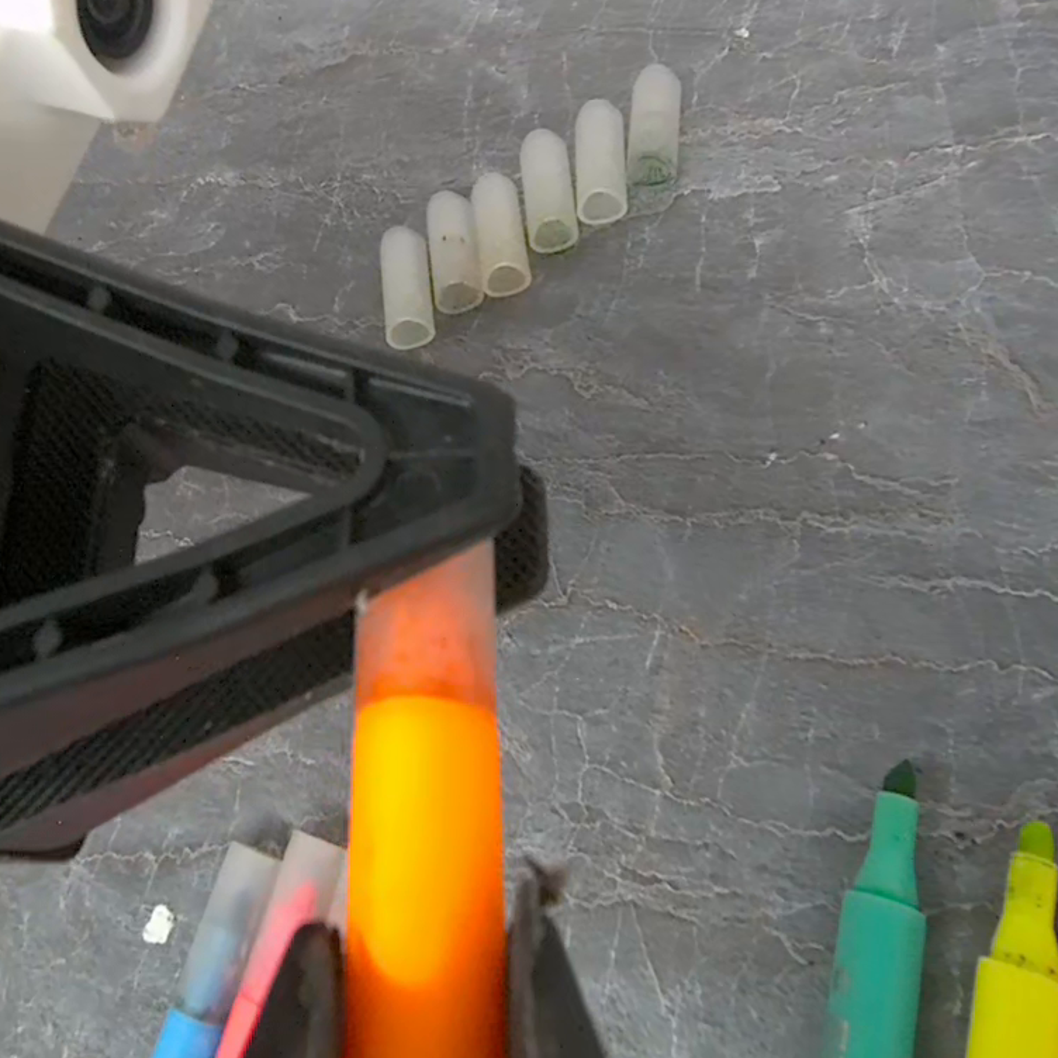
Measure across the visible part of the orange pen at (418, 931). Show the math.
Physical span ≈ 1.5 cm
Opposite edges: (345, 931), (505, 931)
Span in the image = 505 - 345 = 160 px
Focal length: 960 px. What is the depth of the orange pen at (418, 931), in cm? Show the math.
Depth = focal length * physical span / span in the image = 960 * 1.5 / 160 = 9.0 cm
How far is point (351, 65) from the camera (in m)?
0.375
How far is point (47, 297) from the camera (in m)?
0.109
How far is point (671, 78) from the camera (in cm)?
29.9
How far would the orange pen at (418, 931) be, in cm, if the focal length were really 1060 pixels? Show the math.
Depth = focal length * physical span / span in the image = 1060 * 1.5 / 160 = 9.9 cm
